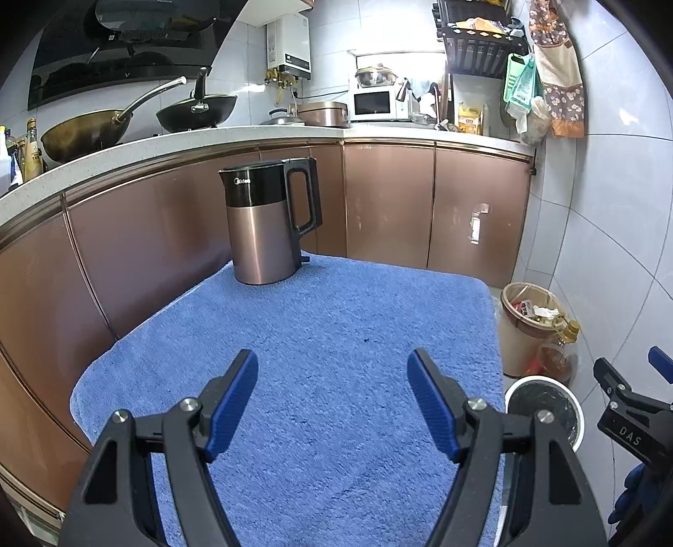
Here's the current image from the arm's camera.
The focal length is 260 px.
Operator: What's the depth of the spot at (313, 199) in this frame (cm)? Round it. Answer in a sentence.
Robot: In this image, the depth of the spot at (313, 199) is roughly 50 centimeters.
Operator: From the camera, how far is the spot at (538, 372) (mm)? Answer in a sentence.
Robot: The distance from the camera to the spot at (538, 372) is 547 millimeters.
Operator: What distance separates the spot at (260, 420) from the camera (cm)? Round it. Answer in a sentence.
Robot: In camera coordinates, the spot at (260, 420) has a depth of 25 centimeters.
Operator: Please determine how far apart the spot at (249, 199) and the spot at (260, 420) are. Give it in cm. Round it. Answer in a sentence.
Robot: The distance from the spot at (249, 199) to the spot at (260, 420) is 37 centimeters.
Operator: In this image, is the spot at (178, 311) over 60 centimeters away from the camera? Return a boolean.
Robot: false
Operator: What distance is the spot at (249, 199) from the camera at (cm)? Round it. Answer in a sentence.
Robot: The camera sees the spot at (249, 199) at a depth of 45 centimeters.
